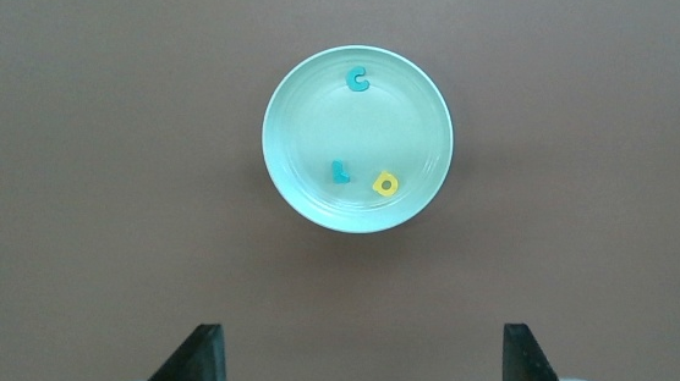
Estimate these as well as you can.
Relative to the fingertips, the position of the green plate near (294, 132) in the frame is higher.
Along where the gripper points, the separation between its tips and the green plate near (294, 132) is 34.7 centimetres.
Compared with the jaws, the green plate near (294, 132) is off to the left.
